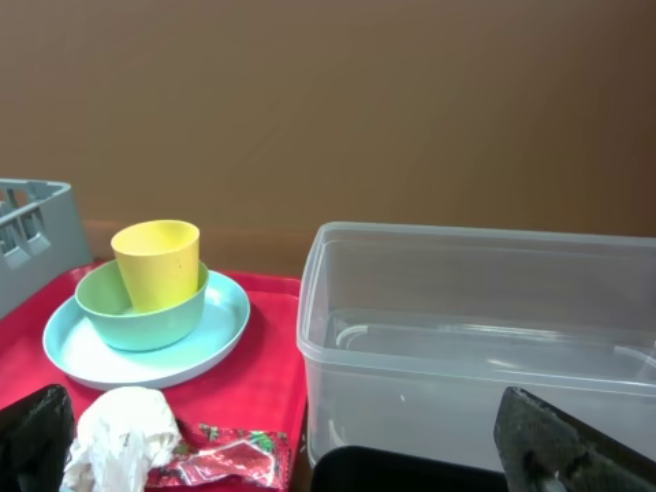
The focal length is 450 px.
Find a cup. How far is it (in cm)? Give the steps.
Location: (156, 246)
Edge pixels: (122, 275), (198, 251)
Apparent size = sqrt((198 - 122)**2 + (275 - 251)**2) = 80 px
Real size ~ 6.7 cm
Distance from the camera = focal length * real size / apparent size = 450 * 6.7 / 80 = 37.7 cm
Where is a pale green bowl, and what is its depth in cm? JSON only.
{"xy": [131, 330], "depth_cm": 36.1}
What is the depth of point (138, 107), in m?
0.605
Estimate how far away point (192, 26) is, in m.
0.545
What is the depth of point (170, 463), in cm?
26.7
